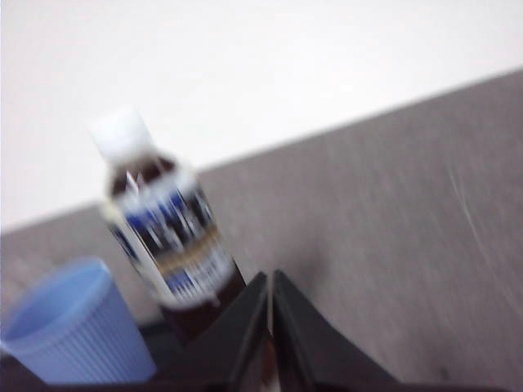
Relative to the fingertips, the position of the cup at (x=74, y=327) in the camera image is lower.
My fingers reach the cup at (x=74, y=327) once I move 0.128 m to the left, 0.097 m down and 0.091 m forward.
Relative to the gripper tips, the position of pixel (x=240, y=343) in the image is lower.
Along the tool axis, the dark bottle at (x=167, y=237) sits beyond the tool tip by 0.089 m.
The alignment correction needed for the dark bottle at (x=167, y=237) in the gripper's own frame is 0.059 m to the left and 0.029 m down.
